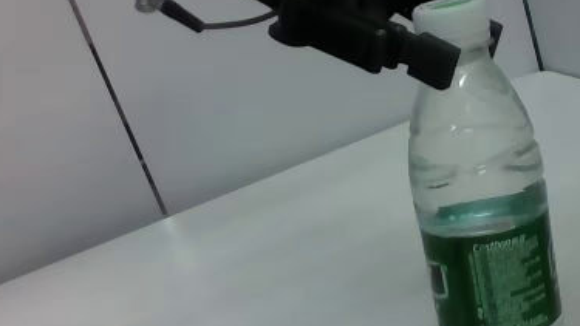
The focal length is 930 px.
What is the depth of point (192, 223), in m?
0.816
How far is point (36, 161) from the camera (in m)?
0.812
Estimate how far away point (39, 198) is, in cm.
82.2
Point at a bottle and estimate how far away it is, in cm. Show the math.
Location: (475, 156)
Edges: (416, 210), (546, 193)
Span in pixels = √((546 - 416)² + (210 - 193)²) = 131 px
Actual span ≈ 5.8 cm
Depth = focal length · actual span / span in pixels = 930 · 5.8 / 131 = 41.2 cm
